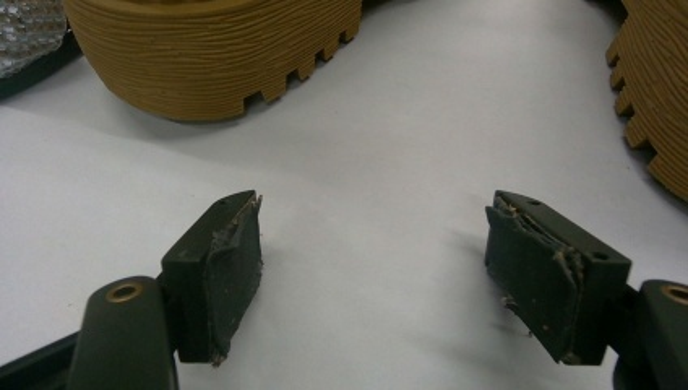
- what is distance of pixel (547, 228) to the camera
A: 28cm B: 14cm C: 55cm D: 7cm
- D: 7cm
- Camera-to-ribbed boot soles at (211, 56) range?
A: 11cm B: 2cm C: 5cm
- A: 11cm
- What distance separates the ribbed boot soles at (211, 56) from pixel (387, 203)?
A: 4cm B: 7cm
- B: 7cm
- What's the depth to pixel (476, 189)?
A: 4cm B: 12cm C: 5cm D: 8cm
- B: 12cm
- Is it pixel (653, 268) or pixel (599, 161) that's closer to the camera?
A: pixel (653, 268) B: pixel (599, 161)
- A: pixel (653, 268)
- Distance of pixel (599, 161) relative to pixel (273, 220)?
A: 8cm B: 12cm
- B: 12cm
